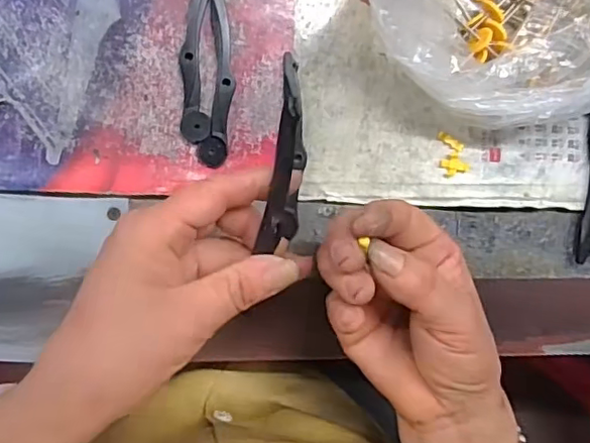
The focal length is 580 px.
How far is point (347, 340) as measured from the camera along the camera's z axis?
12.38 inches

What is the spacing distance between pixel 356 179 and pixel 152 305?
0.160m

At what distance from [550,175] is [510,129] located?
0.040m

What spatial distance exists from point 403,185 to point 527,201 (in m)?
0.080

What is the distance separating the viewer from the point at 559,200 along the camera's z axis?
1.213 ft

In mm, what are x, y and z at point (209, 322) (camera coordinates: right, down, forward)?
(-38, 42, 265)

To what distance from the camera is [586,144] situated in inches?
14.46

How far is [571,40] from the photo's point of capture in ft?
1.053

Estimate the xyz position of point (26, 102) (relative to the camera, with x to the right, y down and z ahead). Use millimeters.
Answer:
(-158, -72, 336)

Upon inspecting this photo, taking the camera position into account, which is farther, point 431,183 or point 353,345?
point 431,183

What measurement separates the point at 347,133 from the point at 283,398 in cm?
17.6

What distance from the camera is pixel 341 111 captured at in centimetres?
35.5

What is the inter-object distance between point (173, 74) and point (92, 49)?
5.0 centimetres

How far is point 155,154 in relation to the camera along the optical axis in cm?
34.7

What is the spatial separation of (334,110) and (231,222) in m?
0.109

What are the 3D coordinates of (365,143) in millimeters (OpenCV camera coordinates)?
(44, -50, 358)

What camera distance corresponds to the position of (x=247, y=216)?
293 millimetres

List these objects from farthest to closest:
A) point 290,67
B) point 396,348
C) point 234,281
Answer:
point 290,67, point 396,348, point 234,281

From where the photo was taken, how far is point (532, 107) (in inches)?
12.75

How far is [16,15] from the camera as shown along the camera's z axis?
1.079 feet

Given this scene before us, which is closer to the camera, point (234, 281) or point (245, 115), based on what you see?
point (234, 281)

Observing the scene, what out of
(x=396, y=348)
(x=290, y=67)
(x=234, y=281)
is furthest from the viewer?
(x=290, y=67)

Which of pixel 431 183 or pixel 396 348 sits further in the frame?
pixel 431 183
